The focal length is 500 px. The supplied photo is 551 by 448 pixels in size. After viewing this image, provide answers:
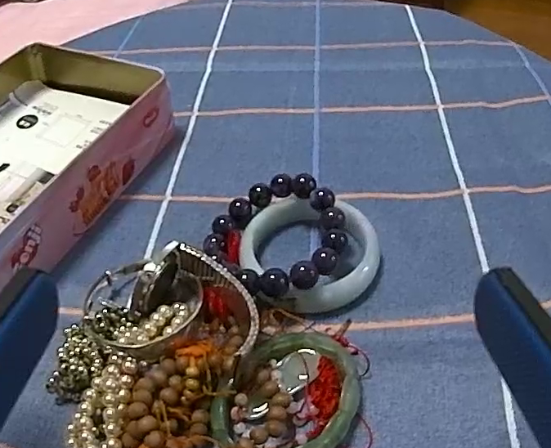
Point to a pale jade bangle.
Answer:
(342, 281)

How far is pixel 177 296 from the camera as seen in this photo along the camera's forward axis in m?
0.236

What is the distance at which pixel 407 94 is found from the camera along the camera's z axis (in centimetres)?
35.8

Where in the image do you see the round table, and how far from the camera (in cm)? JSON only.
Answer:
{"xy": [440, 127], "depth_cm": 33.1}

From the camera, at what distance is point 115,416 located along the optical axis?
0.620 ft

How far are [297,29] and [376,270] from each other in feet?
0.910

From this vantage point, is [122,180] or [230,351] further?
[122,180]

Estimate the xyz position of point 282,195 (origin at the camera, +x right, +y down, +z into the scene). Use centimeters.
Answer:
(0.4, -1.5, 27.6)

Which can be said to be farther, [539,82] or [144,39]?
[144,39]

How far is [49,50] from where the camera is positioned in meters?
0.357

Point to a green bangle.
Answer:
(314,445)

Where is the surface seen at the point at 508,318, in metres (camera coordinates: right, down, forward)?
(0.047, 0.021, 0.094)

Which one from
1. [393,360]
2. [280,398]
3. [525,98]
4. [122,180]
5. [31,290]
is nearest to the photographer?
[31,290]

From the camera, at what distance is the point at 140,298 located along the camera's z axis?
0.232 metres

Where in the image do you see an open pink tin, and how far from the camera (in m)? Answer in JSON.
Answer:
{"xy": [80, 193], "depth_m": 0.270}

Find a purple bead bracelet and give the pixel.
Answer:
(276,193)

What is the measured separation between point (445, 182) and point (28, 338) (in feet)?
0.852

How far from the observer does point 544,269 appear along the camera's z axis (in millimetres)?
241

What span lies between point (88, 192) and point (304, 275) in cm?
13.6

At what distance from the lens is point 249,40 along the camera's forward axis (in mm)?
422

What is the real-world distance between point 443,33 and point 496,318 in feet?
1.246

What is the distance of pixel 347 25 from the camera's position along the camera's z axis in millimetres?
433
